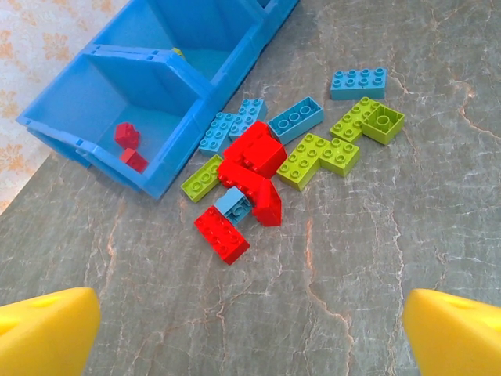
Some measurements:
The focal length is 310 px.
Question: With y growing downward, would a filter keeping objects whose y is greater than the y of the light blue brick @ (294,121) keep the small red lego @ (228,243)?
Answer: yes

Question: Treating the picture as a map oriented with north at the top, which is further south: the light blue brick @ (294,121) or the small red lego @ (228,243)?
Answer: the small red lego

